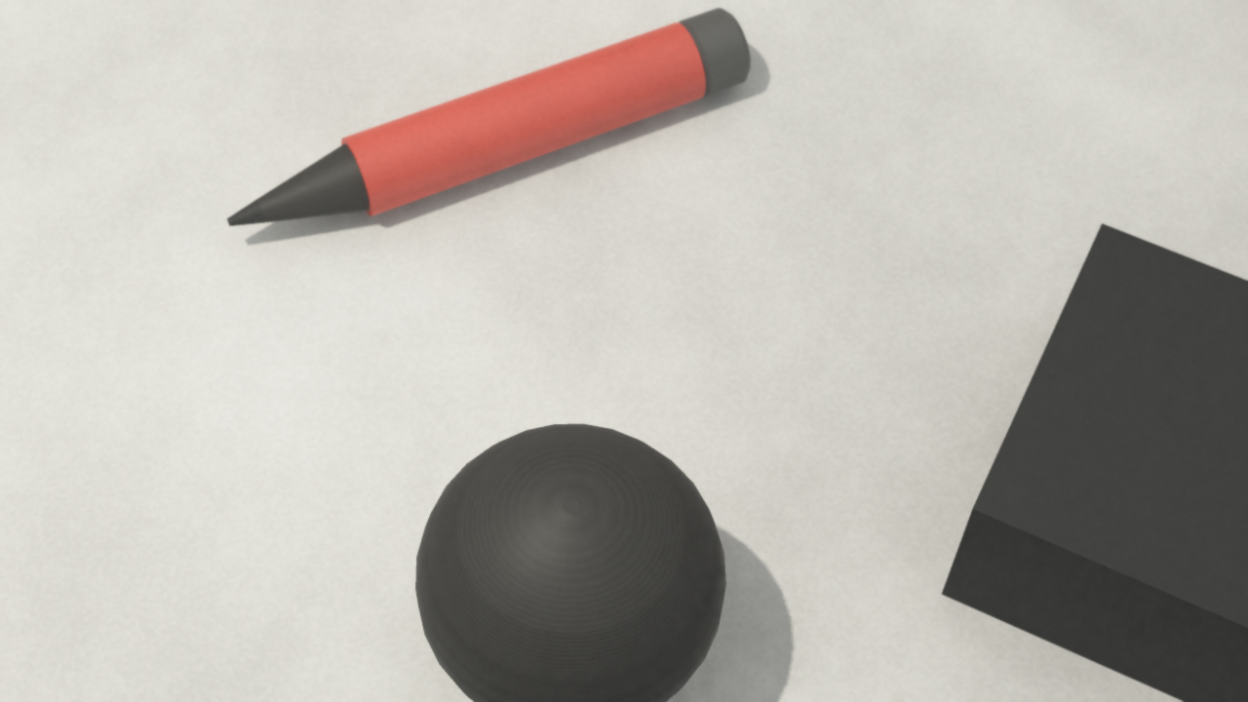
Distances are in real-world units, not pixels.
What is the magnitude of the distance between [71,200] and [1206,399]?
17.2 cm

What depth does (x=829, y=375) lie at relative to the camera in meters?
0.299

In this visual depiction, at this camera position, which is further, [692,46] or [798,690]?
[692,46]

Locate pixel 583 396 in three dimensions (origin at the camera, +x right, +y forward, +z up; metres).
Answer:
(-0.006, 0.296, -0.007)

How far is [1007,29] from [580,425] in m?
0.123

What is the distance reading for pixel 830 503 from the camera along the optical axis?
0.288 metres

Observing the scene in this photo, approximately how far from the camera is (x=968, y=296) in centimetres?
30.7

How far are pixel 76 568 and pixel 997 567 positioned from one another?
126 millimetres

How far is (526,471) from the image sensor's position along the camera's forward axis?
0.806ft

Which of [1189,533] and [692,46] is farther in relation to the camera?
[692,46]

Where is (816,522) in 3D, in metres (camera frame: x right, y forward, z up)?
(0.027, 0.286, -0.024)

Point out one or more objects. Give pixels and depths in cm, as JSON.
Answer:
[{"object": "ball", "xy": [570, 571], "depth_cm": 23.9}]

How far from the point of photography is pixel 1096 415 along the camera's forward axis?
266mm

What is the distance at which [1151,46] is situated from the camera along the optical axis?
335 millimetres

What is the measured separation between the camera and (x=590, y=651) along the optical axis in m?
0.240

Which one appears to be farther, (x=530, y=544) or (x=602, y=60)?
(x=602, y=60)

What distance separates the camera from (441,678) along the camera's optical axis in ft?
0.892

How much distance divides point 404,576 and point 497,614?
0.139 ft
